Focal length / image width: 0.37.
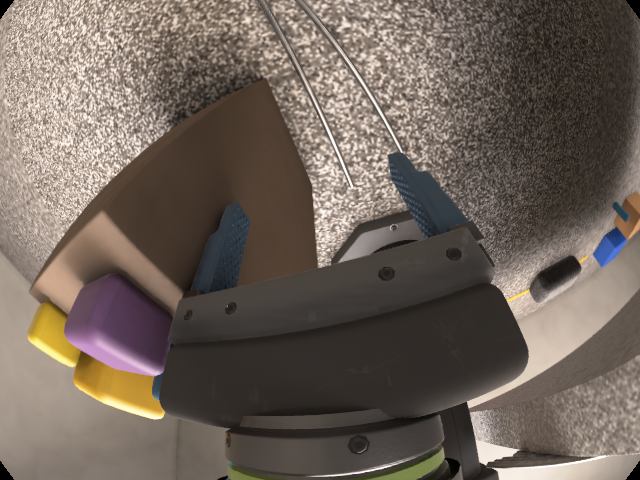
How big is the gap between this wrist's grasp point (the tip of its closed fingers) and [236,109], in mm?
157

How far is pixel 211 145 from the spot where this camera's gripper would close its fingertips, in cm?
8.9

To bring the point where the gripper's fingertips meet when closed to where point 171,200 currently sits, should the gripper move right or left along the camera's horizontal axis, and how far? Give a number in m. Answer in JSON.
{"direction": "left", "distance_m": 0.074}

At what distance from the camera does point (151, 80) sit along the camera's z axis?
35.4 cm

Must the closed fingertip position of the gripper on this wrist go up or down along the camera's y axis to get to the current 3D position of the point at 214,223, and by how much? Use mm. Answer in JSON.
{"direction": "down", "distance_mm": 23}

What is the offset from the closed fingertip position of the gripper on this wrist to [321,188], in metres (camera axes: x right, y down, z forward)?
(0.008, -0.104, 0.465)

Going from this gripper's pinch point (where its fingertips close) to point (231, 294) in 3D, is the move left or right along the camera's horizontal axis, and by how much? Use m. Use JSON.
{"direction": "left", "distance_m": 0.026}

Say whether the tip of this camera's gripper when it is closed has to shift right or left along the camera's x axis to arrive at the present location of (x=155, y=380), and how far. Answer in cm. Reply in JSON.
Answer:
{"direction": "left", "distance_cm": 11.7}

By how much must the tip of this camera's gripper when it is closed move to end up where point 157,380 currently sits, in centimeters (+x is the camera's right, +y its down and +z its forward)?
(-11.4, 13.6, -3.1)

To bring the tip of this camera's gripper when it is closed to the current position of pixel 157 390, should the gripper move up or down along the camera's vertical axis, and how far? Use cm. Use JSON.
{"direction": "down", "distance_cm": 14.1}

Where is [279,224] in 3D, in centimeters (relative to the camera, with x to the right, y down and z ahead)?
(-4.7, -1.8, 26.9)

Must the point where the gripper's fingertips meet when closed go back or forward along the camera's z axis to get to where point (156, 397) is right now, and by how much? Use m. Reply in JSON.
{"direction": "back", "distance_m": 0.038}

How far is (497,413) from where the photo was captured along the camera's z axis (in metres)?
0.349

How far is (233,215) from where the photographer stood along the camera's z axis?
0.142 meters

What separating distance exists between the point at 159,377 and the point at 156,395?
0.015 m

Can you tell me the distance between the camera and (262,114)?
31.5cm

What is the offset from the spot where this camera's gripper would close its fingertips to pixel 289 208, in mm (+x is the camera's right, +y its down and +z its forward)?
(-39, -11, 179)

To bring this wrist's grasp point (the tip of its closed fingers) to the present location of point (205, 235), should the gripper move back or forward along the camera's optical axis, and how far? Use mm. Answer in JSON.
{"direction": "back", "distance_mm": 22}
